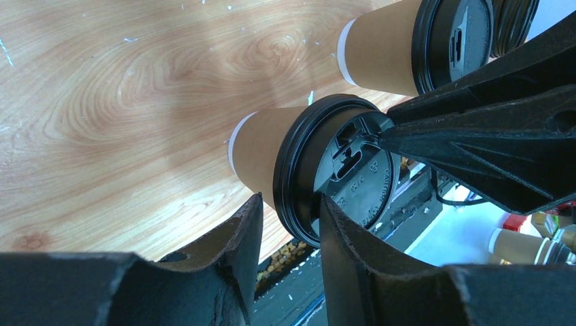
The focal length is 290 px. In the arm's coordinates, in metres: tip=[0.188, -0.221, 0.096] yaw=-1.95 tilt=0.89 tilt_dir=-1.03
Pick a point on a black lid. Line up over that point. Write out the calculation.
Black lid: pixel (333, 162)
Spot straight below the gripper: (290, 200)
Gap right in the image ≈ 0.018 m
Gap up in the image ≈ 0.020 m
Image right, in the arm's axes = (cos(yaw), sin(yaw)) = (cos(-1.95), sin(-1.95)) = (-0.370, -0.929)
Image up, in the arm's axes = (-sin(yaw), cos(yaw)) = (0.929, -0.370)
Move = gap right × image right + gap up × image up = 0.018 × (-0.370, -0.929) + 0.020 × (0.929, -0.370) = (0.012, -0.024) m
Goal = tip + move = (0.188, -0.221) + (0.012, -0.024) = (0.200, -0.245) m
Length of the move = √(0.012² + (-0.024)²) = 0.027 m
Lined up before the move (within 0.02 m)? 0.027 ≥ 0.02, so no
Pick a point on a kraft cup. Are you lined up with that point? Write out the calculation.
Kraft cup: pixel (259, 134)
Spot straight below the gripper: (290, 200)
Gap right in the image ≈ 0.009 m (measured in the arm's xy plane; from this camera angle, the point appears left of the landing spot)
Gap up in the image ≈ 0.029 m
Image right, in the arm's axes = (cos(yaw), sin(yaw)) = (cos(-1.95), sin(-1.95)) = (-0.370, -0.929)
Image up, in the arm's axes = (-sin(yaw), cos(yaw)) = (0.929, -0.370)
Move = gap right × image right + gap up × image up = 0.009 × (-0.370, -0.929) + 0.029 × (0.929, -0.370) = (0.024, -0.019) m
Goal = tip + move = (0.188, -0.221) + (0.024, -0.019) = (0.212, -0.240) m
Length of the move = √(0.024² + (-0.019)²) = 0.031 m
Lined up (within 0.02 m)? 0.031 ≥ 0.02, so no
